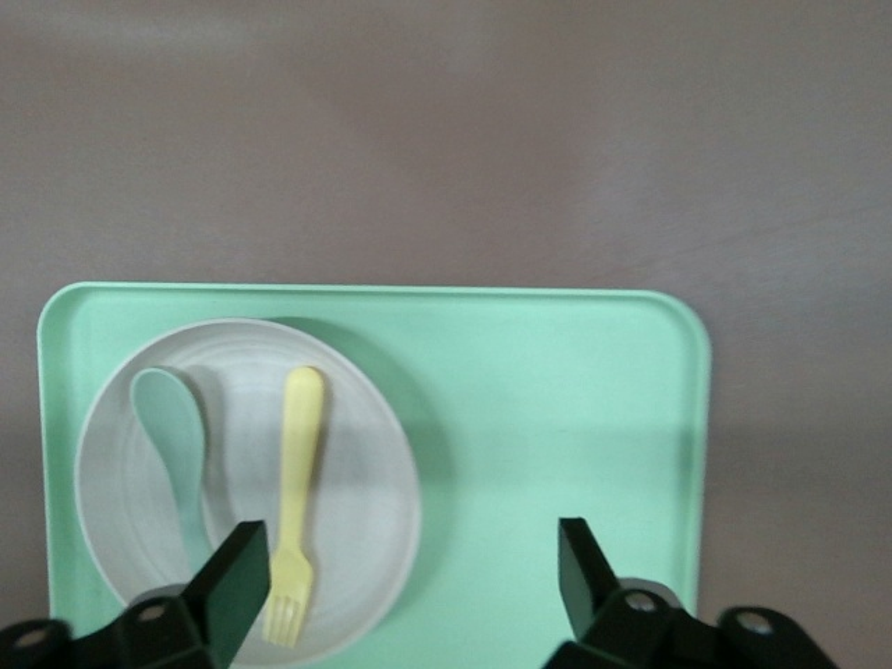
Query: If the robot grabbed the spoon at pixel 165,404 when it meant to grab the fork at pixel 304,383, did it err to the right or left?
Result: Left
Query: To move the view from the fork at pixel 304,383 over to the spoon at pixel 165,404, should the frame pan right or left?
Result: Left
